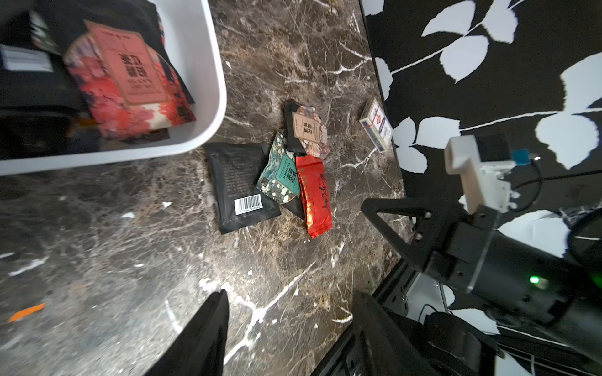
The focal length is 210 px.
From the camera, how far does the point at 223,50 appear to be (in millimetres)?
245

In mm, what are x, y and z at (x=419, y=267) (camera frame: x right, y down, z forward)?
(100, 64, 169)

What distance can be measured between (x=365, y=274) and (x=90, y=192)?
1.255 feet

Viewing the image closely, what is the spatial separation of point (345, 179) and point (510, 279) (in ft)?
0.779

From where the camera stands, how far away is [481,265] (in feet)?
0.480

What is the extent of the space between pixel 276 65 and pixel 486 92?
0.427m

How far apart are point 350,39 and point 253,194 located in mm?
365

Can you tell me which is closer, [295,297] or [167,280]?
[167,280]

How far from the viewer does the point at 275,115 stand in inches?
11.18

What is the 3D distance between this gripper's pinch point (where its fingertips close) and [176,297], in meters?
0.151

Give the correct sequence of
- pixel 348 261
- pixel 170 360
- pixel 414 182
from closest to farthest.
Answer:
pixel 170 360
pixel 348 261
pixel 414 182

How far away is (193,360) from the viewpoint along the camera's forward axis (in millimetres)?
63

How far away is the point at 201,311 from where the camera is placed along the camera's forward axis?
3.21 inches

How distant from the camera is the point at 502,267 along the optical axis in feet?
0.496

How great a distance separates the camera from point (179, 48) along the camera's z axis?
200 mm

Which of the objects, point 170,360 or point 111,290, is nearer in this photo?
point 170,360

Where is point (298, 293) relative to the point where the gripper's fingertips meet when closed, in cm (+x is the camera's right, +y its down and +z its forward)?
(0.4, 8.7, 18.2)

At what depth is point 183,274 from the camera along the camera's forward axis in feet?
0.642

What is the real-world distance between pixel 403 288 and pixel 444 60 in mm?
463

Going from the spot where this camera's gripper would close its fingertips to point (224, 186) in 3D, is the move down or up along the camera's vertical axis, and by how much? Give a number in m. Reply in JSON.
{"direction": "up", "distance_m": 0.047}

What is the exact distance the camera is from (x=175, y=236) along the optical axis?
0.194m

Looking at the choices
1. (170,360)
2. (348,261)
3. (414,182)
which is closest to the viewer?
(170,360)

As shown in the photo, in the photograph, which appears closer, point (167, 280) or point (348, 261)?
point (167, 280)

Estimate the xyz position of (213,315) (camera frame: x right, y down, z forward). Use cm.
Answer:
(-3.0, 4.6, 7.8)

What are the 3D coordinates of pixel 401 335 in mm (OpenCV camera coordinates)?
(35, 47, 69)

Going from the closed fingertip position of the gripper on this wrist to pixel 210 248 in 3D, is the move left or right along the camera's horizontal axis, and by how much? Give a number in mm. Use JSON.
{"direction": "left", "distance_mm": 86}

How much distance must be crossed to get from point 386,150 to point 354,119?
0.318ft
